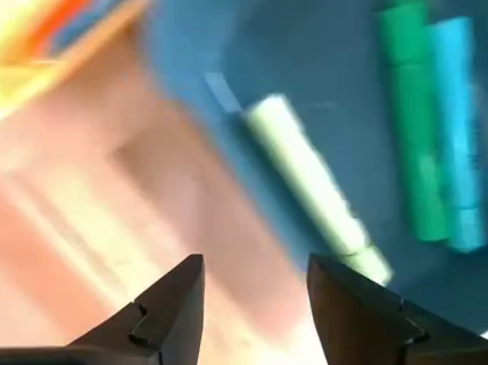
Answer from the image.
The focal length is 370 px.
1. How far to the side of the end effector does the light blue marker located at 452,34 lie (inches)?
About 3.6in right.
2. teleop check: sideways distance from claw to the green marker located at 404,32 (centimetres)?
Roughly 7.0cm right.
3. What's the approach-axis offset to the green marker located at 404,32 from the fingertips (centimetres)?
Estimated 8.7cm.
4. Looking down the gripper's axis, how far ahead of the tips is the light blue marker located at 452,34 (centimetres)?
8.3cm in the pointing direction.
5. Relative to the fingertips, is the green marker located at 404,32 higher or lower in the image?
In the image, the green marker located at 404,32 appears higher than the fingertips.
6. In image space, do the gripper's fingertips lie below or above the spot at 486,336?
In the picture, the gripper's fingertips are above the spot at 486,336.
